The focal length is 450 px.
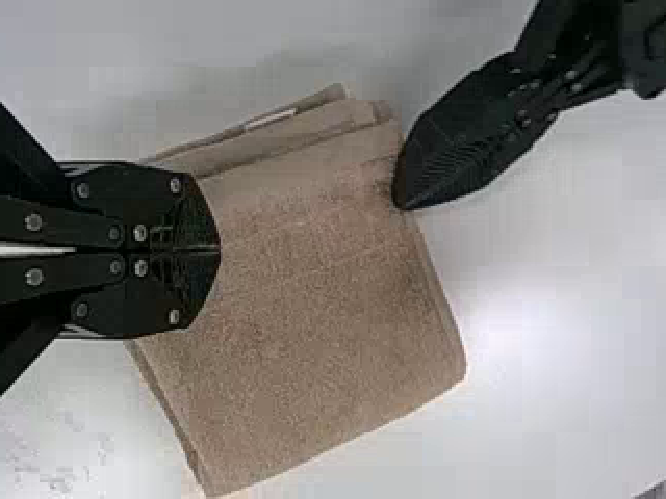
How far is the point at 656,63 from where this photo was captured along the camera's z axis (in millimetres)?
201

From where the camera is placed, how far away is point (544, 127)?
0.24 meters

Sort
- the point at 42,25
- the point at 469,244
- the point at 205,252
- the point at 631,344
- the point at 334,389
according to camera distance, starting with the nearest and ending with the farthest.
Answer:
the point at 205,252, the point at 42,25, the point at 334,389, the point at 469,244, the point at 631,344

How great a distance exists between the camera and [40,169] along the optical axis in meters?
0.13

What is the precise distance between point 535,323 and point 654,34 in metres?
0.23

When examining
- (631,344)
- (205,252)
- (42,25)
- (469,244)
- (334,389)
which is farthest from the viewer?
(631,344)

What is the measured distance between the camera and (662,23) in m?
0.18

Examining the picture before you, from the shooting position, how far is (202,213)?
0.19 metres

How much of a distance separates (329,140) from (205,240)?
0.302 ft

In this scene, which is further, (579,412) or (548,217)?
(579,412)

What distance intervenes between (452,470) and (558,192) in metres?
0.25

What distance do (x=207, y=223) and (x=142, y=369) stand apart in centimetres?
10.4

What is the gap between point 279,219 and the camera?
0.25 metres

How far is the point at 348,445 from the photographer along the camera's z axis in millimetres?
337

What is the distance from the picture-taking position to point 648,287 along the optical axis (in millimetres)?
387

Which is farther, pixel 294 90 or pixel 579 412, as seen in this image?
pixel 579 412

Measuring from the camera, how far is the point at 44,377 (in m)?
0.26

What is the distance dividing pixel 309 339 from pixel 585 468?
353 mm

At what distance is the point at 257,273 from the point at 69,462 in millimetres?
165

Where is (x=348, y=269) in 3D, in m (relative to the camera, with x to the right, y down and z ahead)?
(0.009, 0.011, 0.264)

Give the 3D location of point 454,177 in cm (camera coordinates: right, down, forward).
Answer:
(6.7, -4.0, 24.5)

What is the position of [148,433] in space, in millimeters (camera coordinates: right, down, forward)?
(-114, 114, 290)

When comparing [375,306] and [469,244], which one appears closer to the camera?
[375,306]
